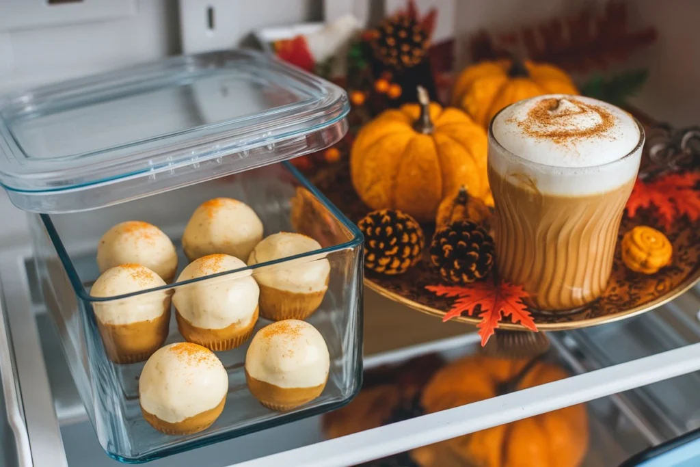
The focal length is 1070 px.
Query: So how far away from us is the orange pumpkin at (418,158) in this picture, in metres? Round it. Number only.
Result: 0.66
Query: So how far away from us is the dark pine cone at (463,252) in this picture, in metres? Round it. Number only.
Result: 0.61
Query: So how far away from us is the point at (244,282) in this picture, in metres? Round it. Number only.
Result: 0.54
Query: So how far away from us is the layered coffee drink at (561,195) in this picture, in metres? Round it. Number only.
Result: 0.56
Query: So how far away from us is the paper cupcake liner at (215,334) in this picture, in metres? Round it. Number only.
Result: 0.55
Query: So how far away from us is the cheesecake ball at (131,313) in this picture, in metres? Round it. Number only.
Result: 0.53
